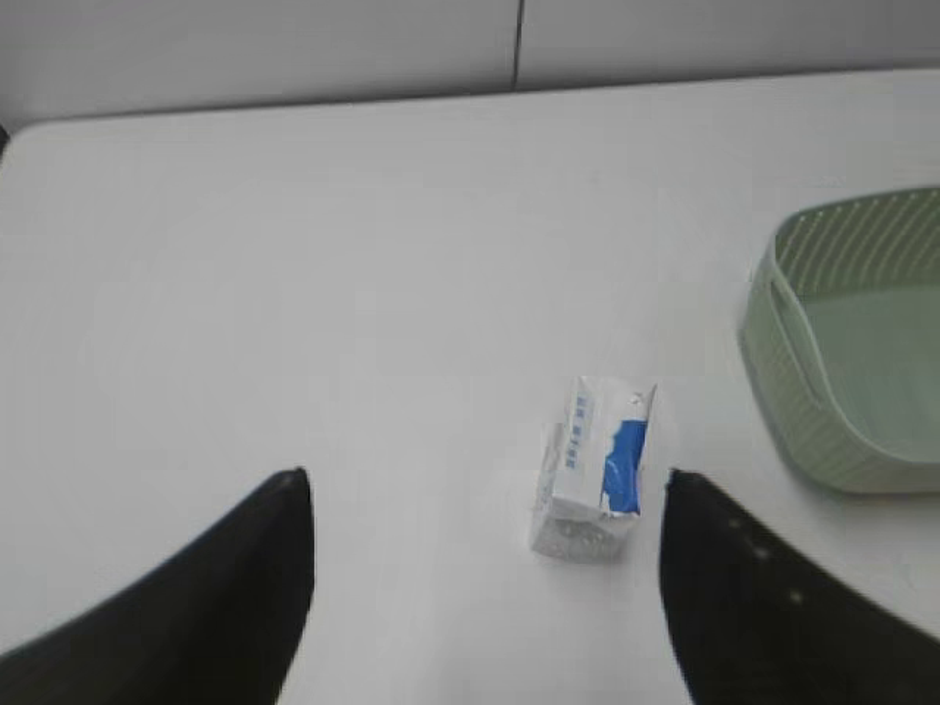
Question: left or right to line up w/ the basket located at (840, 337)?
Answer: Right, no doubt.

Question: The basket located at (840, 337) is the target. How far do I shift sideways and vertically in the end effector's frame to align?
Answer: Shift 22.8 cm to the right and 9.2 cm down.

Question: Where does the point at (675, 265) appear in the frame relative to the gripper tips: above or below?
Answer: The point at (675, 265) appears above the gripper tips in the frame.

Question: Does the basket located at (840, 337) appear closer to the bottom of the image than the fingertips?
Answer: No.

